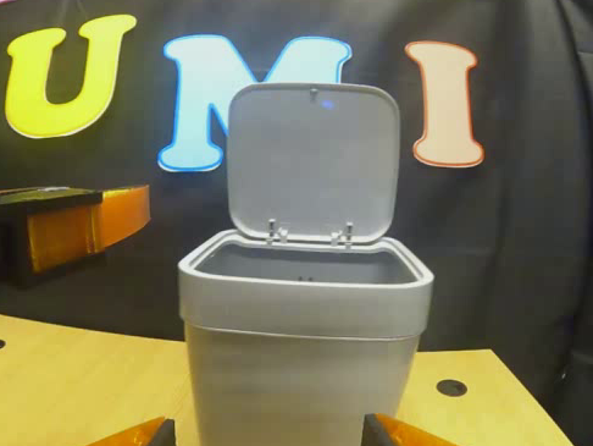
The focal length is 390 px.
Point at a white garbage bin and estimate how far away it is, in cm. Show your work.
Position in the image: (305, 291)
Endpoints: (179, 292), (430, 292)
Apparent span = 430 - 179 = 251 px
Real span ~ 18.4 cm
Distance from the camera = focal length * real span / apparent span = 390 * 18.4 / 251 = 28.6 cm
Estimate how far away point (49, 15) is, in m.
0.571
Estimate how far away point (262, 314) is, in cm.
26.9
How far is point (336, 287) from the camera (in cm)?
25.8
